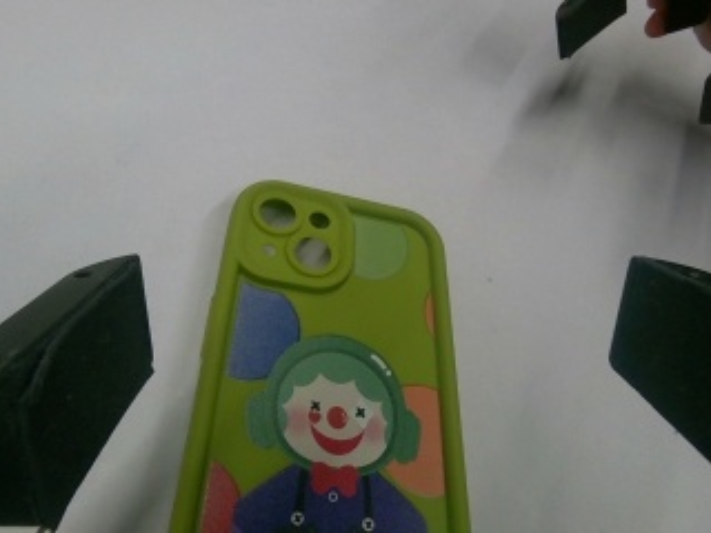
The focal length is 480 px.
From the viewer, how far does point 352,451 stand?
0.129 metres

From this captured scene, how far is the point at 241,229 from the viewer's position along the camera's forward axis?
152 millimetres

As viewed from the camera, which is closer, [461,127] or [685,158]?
[461,127]

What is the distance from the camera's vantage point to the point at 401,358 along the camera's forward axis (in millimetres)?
149

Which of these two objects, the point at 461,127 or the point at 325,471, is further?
the point at 461,127

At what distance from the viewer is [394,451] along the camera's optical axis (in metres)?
0.133

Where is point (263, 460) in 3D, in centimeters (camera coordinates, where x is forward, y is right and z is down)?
(12.1, -2.3, 4.9)

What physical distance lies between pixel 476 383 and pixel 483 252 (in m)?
0.057

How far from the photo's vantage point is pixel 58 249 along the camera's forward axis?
0.468ft

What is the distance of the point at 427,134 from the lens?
0.226 m

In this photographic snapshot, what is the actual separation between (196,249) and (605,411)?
15.4 centimetres

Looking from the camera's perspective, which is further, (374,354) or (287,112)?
(287,112)

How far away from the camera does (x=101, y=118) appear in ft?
0.566

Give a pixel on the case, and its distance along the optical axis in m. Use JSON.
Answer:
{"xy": [329, 376], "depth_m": 0.138}

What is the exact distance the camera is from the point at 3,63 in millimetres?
171

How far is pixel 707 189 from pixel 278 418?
0.893ft

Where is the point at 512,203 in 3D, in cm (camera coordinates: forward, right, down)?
(22.0, 7.0, -2.8)

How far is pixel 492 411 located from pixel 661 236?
14.4 centimetres
